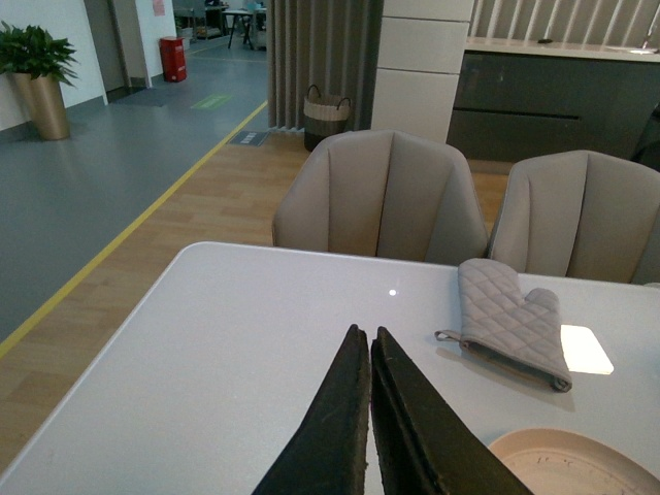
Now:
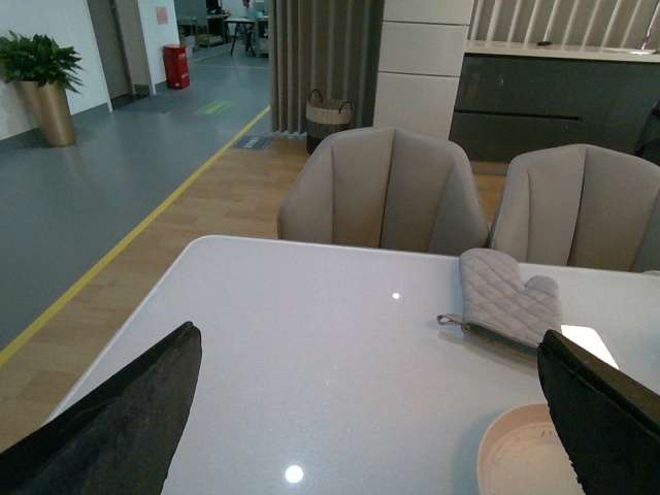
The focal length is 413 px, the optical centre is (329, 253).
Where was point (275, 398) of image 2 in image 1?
[267, 420]
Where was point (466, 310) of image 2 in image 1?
[465, 326]
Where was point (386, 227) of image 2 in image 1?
[383, 232]
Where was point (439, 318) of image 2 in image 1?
[437, 334]
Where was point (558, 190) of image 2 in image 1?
[559, 197]
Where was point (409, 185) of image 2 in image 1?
[408, 190]
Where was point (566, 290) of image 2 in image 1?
[567, 303]
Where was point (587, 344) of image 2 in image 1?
[587, 362]
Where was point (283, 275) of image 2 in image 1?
[277, 285]
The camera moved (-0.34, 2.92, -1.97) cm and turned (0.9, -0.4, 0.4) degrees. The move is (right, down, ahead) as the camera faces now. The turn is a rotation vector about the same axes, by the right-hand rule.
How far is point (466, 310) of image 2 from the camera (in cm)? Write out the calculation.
Match in image 1: (465, 326)
Lens distortion: small
Without the rotation = (465, 326) rotated by (-0.9, 0.4, -0.4) degrees = (469, 332)
Parallax in y = 332 − 310 = 22 px
Pixels from centre = 332 − 253 = 79 px
Depth = (focal length × move down − pixels from centre × move ahead) / parallax = (413 × 2.92 − 79 × (-1.97)) / 22 = (1205.96 − (-155.63)) / 22 = 1361.59 / 22 = 61.9 cm
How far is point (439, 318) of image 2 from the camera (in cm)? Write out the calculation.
Match in image 1: (437, 334)
Lens distortion: small
Without the rotation = (437, 334) rotated by (-0.9, 0.4, -0.4) degrees = (441, 340)
Parallax in y = 340 − 318 = 22 px
Pixels from centre = 340 − 253 = 87 px
Depth = (focal length × move down − pixels from centre × move ahead) / parallax = (413 × 2.92 − 87 × (-1.97)) / 22 = (1205.96 − (-171.39)) / 22 = 1377.35 / 22 = 62.6 cm
